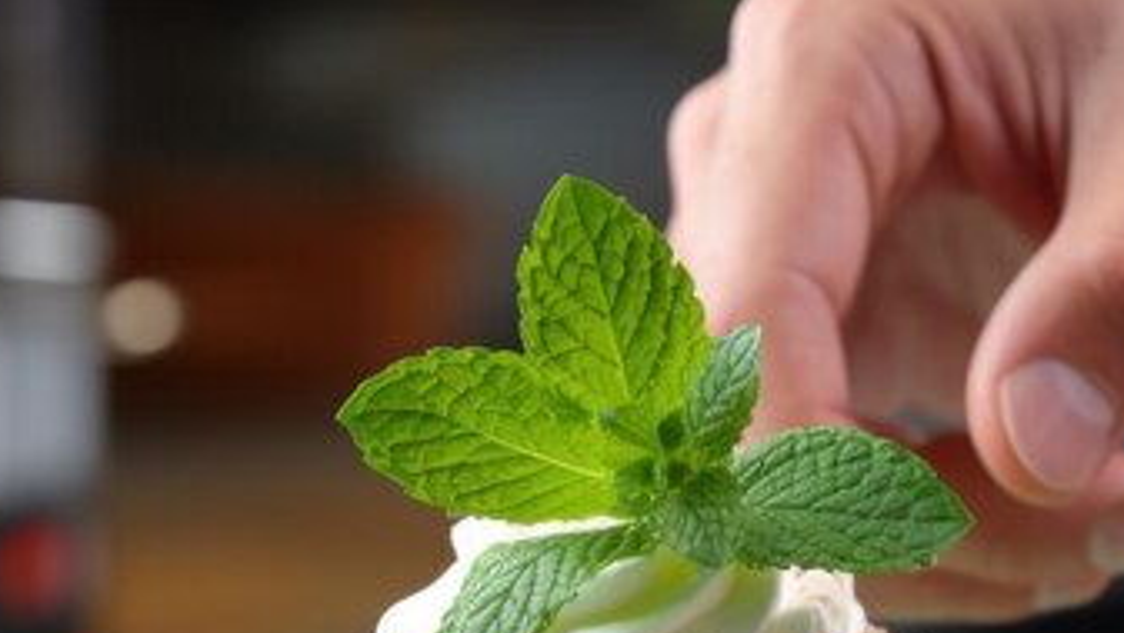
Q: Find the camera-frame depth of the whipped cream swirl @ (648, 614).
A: 614 millimeters
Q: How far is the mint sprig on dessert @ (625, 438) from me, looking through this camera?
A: 601 millimeters
